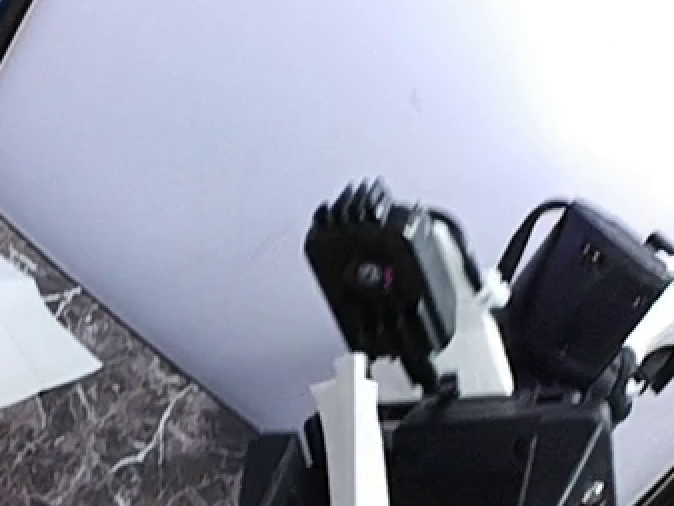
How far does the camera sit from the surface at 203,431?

27.2 inches.

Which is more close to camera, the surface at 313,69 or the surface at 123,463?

The surface at 123,463.

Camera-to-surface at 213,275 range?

31.5 inches.

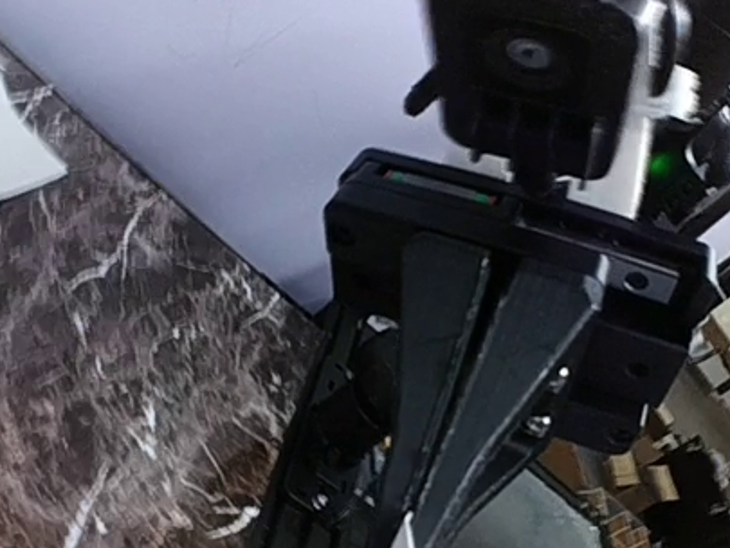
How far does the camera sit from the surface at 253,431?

20.0 inches.

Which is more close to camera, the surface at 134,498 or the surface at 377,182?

The surface at 377,182.

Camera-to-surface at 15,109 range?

21.2 inches.

